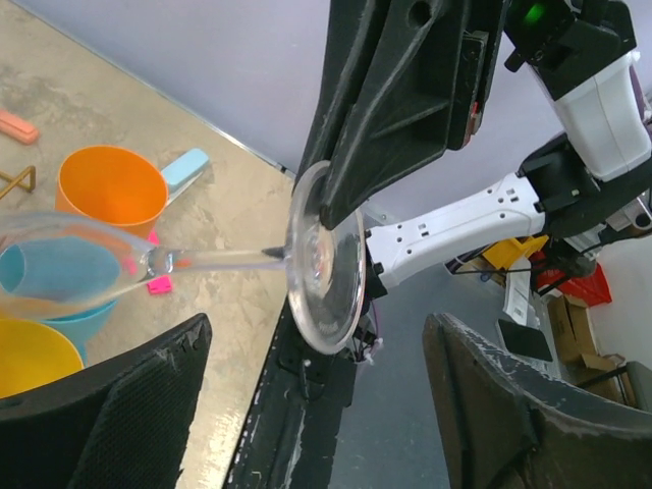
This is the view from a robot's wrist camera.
1. Say the depth of the spot at 469,171. (in millimetres) Number only.
732
2. Say the depth of the spot at 463,41. (in millimetres) Number only.
173
3. Say the depth of the spot at 280,162. (in millimetres) Number only.
804
4. Say the depth of the spot at 468,453. (in millimetres) Number only.
113
5. Say the depth of the spot at 510,201. (in millimetres) Number only.
464
